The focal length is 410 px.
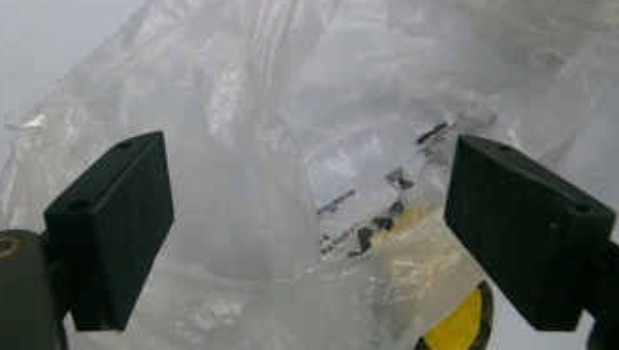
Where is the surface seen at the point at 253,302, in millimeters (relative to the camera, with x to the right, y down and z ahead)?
(-17, 39, 124)

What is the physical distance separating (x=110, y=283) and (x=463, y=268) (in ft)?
0.378

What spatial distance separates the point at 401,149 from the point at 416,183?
0.281 feet

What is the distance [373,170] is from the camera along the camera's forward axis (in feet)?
0.847

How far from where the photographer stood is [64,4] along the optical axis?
28.8cm

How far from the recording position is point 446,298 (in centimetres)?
13.9

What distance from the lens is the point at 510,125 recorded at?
0.244m

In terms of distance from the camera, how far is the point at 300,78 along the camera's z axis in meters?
0.291

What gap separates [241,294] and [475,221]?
69 mm

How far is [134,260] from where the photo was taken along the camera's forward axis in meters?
0.082

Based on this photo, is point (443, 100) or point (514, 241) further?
point (443, 100)

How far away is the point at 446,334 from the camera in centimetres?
19.6

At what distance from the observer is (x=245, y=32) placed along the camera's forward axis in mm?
172

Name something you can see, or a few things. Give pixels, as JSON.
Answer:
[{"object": "clear plastic bag", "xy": [307, 104]}]

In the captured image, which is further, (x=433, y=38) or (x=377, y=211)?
(x=433, y=38)

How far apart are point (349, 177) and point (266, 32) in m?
0.110

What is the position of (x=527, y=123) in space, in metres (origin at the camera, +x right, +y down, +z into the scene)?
(0.126, -0.030, 0.245)

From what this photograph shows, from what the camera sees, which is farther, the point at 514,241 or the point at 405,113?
the point at 405,113
